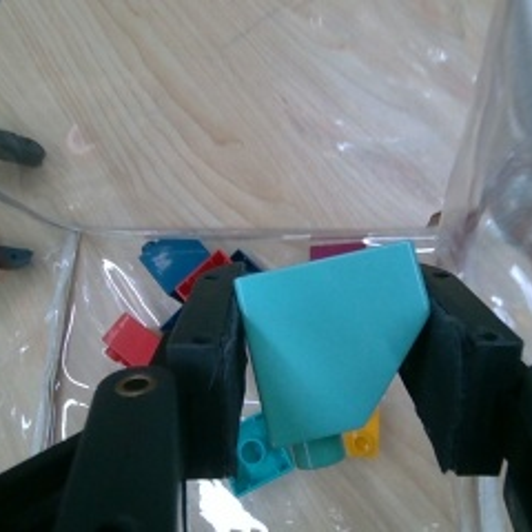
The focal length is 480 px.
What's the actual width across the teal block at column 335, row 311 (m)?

0.030

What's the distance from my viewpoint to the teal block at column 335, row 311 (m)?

0.084

